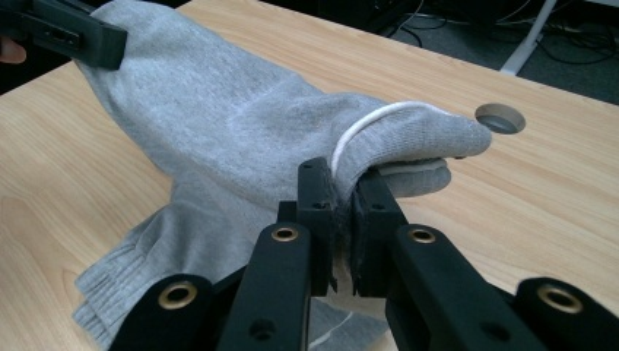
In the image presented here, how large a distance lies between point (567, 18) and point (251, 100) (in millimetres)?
2174

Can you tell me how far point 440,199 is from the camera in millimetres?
278

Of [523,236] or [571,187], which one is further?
[571,187]

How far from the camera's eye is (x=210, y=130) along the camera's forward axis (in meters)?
0.154

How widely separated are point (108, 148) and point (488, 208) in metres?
0.386

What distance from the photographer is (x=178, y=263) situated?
0.787ft

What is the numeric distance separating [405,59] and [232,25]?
280 millimetres

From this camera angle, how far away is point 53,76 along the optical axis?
17.59 inches

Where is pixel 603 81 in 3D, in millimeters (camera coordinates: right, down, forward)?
(1240, -395, 1328)

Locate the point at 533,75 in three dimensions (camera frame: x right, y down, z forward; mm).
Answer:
(985, -438, 1381)

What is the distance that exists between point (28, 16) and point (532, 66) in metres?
1.754

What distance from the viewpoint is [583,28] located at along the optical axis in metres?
1.583

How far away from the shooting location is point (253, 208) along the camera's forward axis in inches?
4.55

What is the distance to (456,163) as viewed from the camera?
0.992 ft

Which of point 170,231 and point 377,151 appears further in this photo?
point 170,231

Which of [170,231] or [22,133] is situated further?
[22,133]

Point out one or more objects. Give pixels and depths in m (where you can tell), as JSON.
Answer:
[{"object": "ribbed hem", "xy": [110, 291], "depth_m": 0.219}, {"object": "garment", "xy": [219, 132], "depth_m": 0.153}, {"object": "white cord", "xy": [362, 122]}]

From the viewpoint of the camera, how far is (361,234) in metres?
0.073
